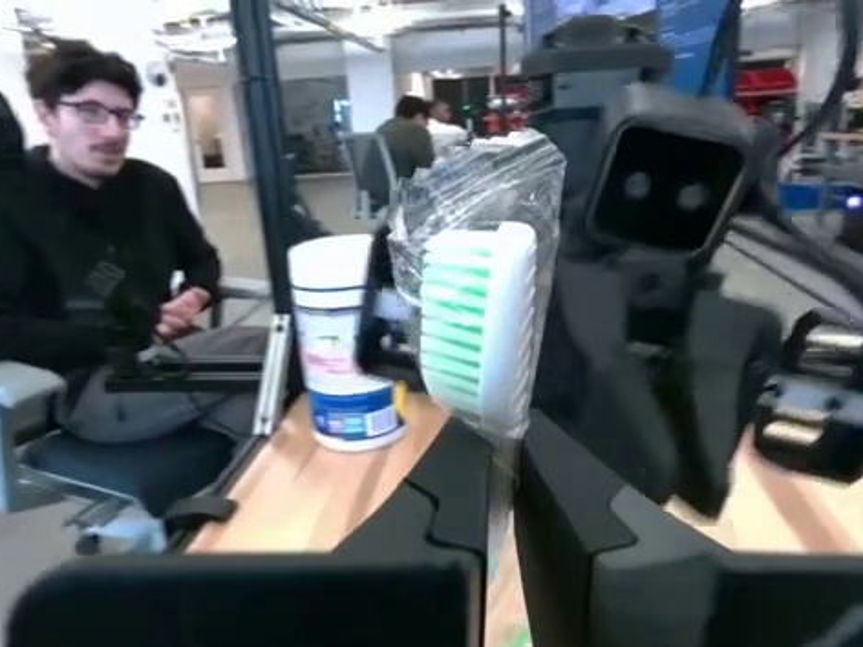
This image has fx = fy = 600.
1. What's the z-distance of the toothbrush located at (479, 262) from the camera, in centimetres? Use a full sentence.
In camera coordinates, the toothbrush located at (479, 262) has a depth of 8.5 centimetres.
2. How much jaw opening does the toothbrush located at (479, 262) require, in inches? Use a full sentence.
The toothbrush located at (479, 262) has a width of 0.7 inches.
